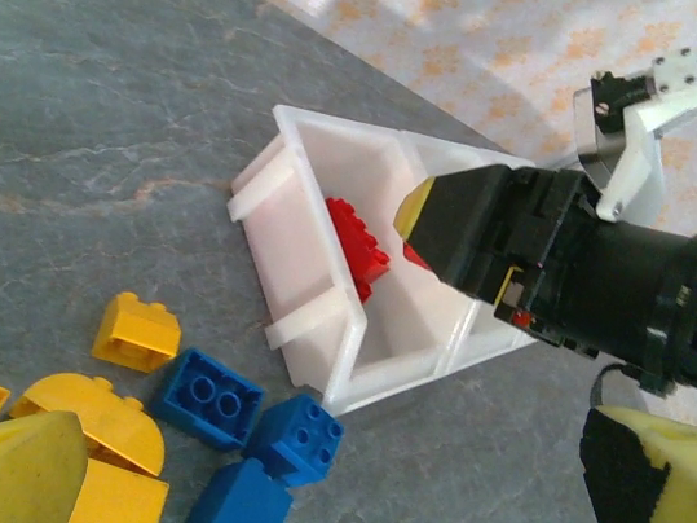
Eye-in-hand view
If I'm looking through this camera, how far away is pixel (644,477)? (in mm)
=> 77
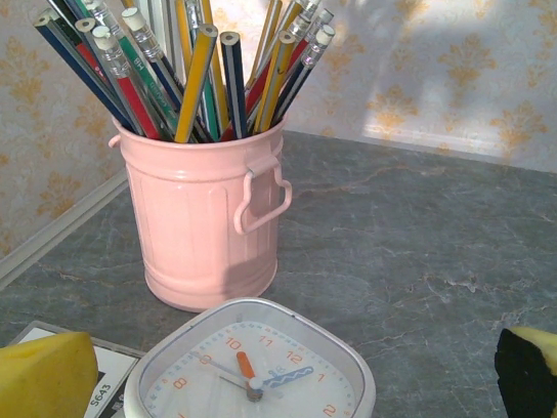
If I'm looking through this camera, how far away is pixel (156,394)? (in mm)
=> 166
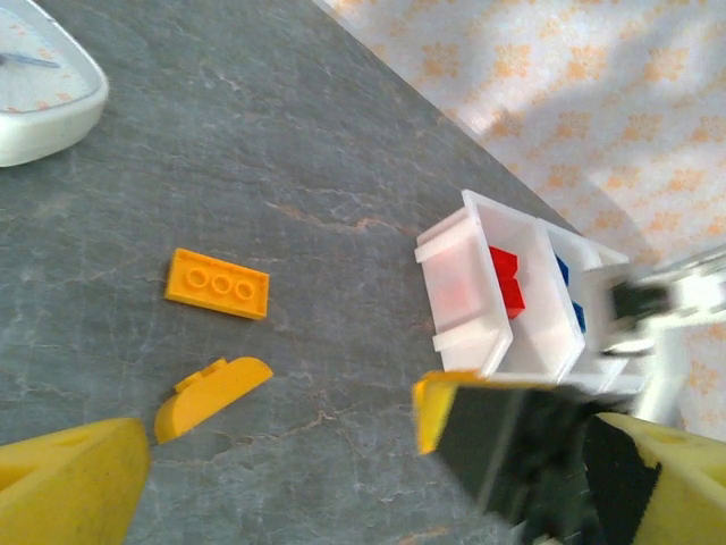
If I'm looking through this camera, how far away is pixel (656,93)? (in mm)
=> 598
